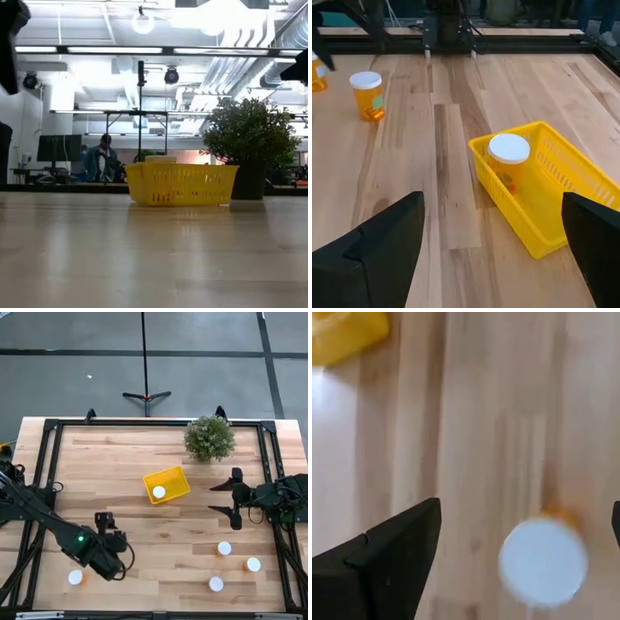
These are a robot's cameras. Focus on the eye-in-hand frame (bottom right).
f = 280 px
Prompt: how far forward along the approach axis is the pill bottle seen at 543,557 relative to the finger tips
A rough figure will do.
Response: approx. 1 in

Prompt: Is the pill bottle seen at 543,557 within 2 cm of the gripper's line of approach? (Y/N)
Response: N

